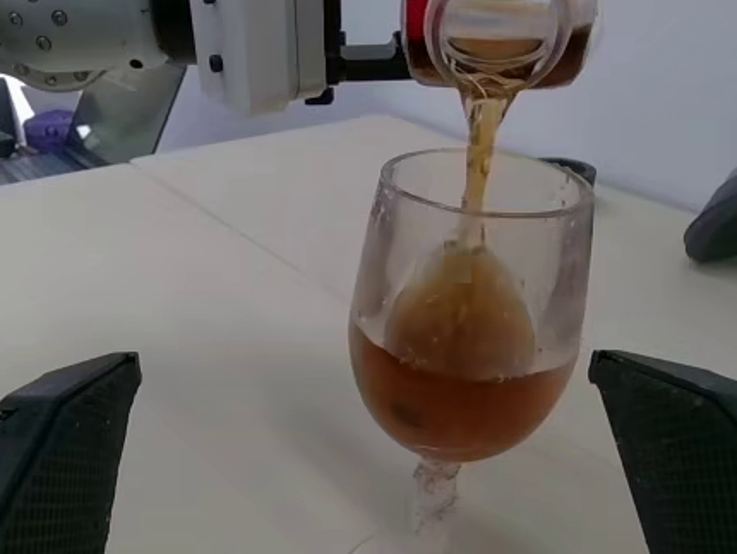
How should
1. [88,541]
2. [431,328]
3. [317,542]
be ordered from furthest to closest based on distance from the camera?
[317,542] > [431,328] > [88,541]

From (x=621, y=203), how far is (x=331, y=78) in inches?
19.64

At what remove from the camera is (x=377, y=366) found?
0.633ft

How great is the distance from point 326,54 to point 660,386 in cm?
16.9

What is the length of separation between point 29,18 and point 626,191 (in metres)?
0.595

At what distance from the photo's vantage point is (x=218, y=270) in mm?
504

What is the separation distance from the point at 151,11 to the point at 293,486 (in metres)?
0.209

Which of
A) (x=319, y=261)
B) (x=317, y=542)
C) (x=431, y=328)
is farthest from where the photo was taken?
(x=319, y=261)

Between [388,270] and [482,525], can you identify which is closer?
[388,270]

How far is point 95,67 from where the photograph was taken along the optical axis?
250 millimetres

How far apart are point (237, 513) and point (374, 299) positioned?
15.0 centimetres

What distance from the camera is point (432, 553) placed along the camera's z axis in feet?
0.905

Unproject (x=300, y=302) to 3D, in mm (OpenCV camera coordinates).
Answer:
(-47, 18, 462)

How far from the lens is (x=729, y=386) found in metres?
0.082

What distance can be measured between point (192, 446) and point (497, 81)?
23.1cm

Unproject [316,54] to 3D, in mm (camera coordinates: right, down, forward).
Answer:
(-17, -73, 223)

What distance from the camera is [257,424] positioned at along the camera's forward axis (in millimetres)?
345

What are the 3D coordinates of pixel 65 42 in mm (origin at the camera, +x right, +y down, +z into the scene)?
(-111, -87, 242)

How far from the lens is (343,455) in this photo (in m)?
0.329

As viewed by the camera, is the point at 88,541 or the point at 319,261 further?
the point at 319,261

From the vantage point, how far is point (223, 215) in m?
0.604

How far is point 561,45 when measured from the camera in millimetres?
178

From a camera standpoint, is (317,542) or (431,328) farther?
(317,542)
